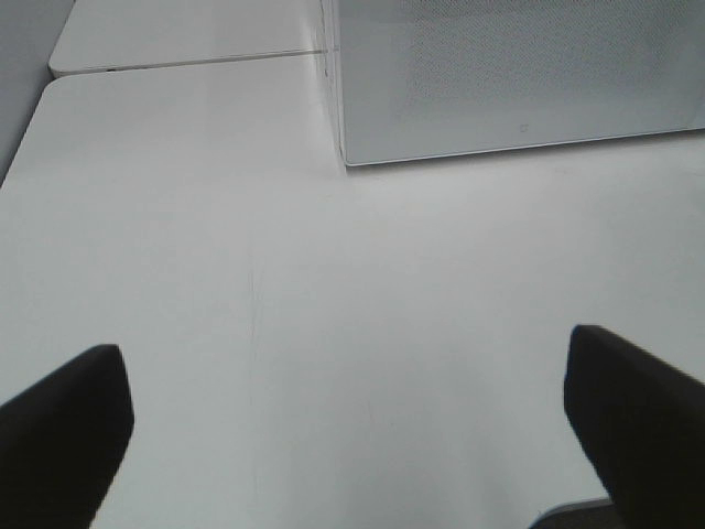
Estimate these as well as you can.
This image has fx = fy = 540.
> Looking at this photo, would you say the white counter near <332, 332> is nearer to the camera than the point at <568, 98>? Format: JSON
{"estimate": true}
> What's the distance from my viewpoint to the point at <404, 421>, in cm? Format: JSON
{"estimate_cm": 38}
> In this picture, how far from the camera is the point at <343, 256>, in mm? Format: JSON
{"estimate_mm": 487}
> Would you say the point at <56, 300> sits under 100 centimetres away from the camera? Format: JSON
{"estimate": true}
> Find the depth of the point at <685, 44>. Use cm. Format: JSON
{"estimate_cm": 49}
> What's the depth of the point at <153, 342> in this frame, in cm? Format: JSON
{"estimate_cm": 43}
